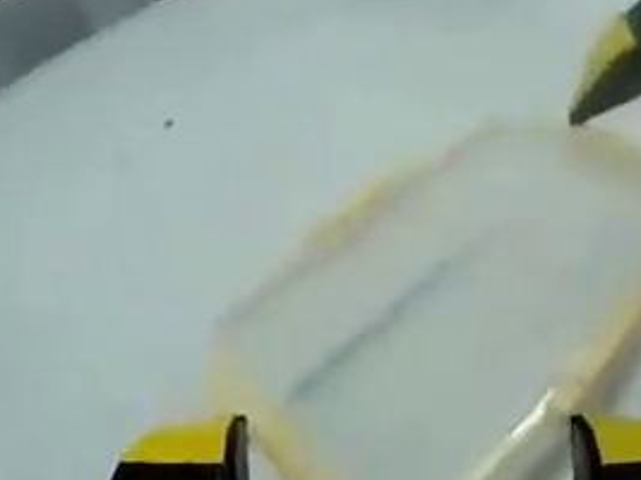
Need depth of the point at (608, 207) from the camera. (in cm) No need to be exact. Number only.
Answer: 24
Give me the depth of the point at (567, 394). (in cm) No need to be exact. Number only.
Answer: 18
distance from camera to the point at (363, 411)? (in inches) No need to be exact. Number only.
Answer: 8
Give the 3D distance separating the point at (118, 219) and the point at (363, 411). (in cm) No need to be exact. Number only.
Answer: 26
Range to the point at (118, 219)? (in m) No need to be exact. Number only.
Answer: 0.37
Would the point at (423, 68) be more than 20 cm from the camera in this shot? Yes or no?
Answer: yes
